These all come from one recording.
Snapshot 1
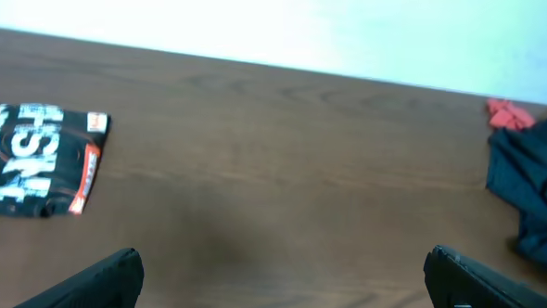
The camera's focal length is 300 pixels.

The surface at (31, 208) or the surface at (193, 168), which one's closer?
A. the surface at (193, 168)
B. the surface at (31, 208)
B
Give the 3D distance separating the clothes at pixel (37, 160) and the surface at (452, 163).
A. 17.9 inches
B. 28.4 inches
B
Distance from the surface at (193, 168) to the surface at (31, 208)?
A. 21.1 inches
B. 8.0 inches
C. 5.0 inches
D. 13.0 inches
B
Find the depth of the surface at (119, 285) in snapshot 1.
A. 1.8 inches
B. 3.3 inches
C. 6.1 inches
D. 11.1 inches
B
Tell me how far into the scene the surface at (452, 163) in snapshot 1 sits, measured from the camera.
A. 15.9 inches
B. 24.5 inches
B
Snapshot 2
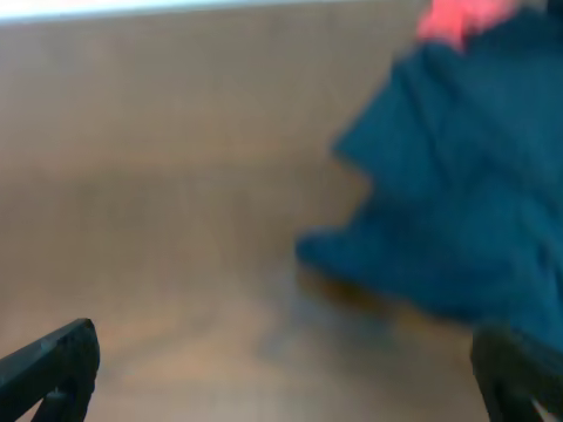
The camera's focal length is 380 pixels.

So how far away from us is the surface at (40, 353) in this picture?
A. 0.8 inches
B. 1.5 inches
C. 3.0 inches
C
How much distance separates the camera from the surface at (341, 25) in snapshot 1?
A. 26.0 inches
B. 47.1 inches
A
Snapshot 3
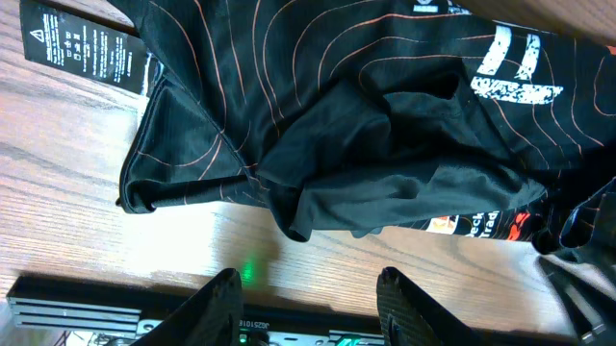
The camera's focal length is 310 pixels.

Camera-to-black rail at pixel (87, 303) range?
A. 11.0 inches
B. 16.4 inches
A
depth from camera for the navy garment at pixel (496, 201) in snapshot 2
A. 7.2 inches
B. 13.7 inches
B
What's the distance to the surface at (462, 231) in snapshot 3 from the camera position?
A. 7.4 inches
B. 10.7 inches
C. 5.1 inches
B
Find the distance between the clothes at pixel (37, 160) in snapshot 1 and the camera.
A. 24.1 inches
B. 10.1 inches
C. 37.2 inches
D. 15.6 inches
D
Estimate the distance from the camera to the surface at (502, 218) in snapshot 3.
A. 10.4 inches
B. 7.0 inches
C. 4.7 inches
A
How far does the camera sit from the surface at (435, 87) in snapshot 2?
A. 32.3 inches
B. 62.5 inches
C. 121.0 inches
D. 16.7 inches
D
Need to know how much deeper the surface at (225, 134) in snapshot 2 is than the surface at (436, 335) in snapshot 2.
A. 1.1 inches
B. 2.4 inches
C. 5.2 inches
C
